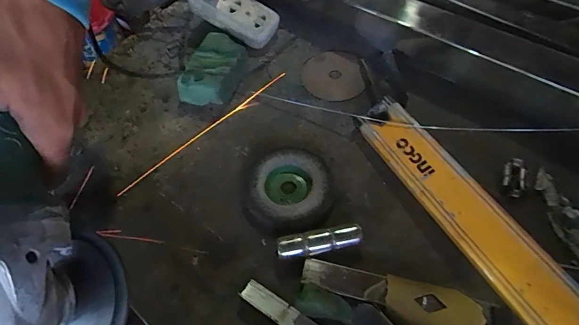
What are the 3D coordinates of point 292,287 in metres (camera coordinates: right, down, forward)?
(0.003, 0.112, 0.337)

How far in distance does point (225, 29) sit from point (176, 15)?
0.370 ft

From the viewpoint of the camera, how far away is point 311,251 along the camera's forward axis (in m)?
0.342

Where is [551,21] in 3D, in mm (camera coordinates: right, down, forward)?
(309, -167, 444)

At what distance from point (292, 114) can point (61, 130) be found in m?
0.267

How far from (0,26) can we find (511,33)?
45.6cm

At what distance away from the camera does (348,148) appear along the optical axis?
41.4 cm

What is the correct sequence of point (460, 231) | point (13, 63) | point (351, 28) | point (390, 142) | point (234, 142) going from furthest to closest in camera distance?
point (351, 28)
point (234, 142)
point (390, 142)
point (460, 231)
point (13, 63)

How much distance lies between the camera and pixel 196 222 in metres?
0.380

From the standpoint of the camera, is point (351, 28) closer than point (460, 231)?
No

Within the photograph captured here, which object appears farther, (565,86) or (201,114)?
(201,114)

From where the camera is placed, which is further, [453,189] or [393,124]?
[393,124]

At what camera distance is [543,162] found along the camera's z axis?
1.269ft

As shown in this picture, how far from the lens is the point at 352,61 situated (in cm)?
47.9

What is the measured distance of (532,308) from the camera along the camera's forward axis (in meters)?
0.288

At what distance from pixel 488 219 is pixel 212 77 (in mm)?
324

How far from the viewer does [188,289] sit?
341mm

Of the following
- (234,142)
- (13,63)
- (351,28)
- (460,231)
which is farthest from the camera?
(351,28)

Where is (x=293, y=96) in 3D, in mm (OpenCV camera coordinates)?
(5, -81, 462)

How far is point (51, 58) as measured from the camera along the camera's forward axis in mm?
213

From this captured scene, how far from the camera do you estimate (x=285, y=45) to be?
0.511 meters
